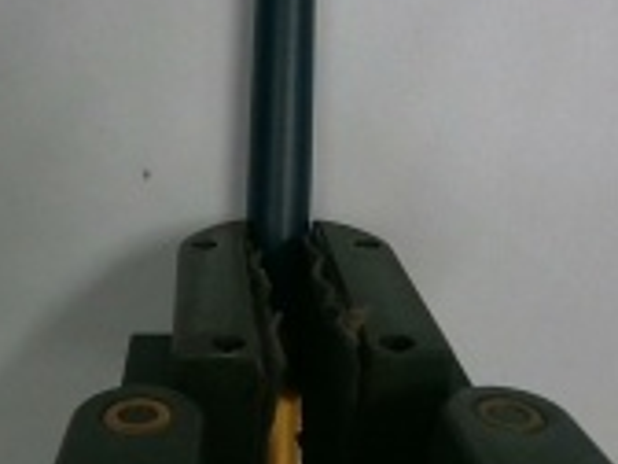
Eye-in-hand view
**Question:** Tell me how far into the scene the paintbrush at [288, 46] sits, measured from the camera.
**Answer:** 10.3cm.

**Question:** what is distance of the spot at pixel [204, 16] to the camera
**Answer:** About 10.4cm.

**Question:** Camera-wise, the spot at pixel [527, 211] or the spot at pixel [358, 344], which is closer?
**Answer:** The spot at pixel [358, 344], it seems.

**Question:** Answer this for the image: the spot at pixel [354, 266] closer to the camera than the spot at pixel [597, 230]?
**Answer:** Yes.

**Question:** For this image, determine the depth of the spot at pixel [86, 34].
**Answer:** That's 10.2cm.

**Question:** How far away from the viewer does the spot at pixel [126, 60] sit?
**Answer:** Its depth is about 10.3cm.

